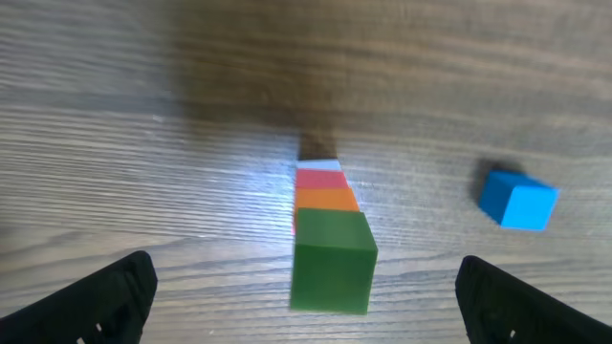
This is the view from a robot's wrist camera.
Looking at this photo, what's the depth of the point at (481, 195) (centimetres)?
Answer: About 20.2 centimetres.
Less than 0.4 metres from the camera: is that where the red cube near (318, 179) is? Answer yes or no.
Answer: Yes.
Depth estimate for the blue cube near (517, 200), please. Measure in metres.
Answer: About 0.176 metres.
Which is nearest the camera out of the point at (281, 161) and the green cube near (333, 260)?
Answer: The green cube near (333, 260).
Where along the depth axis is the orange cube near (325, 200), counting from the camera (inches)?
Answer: About 5.1 inches.
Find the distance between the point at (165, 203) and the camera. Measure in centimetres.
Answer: About 20.4 centimetres.
